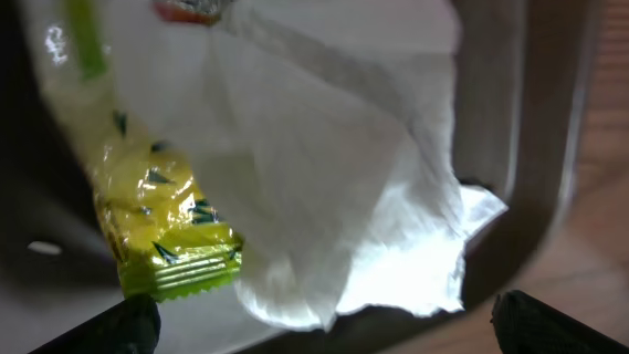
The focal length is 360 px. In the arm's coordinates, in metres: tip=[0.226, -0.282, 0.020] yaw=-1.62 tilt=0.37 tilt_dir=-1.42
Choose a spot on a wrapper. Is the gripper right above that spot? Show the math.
Wrapper: at (174, 240)
Spot straight below the gripper: (324, 311)
Offset right in the image ≈ -0.035 m
Offset up in the image ≈ 0.020 m
Image right, in the arm's axes = (cos(yaw), sin(yaw)) = (cos(-1.62), sin(-1.62)) = (-0.049, -0.999)
Image up, in the arm's axes = (-sin(yaw), cos(yaw)) = (0.999, -0.049)
Move = offset right × image right + offset up × image up = -0.035 × (-0.049, -0.999) + 0.020 × (0.999, -0.049) = (0.022, 0.034) m
New position = tip + move = (0.226, -0.282) + (0.022, 0.034) = (0.248, -0.248) m
Distance to move = √(0.022² + 0.034²) = 0.040 m
Lined up (within 0.02 m)? 0.040 ≥ 0.02, so no
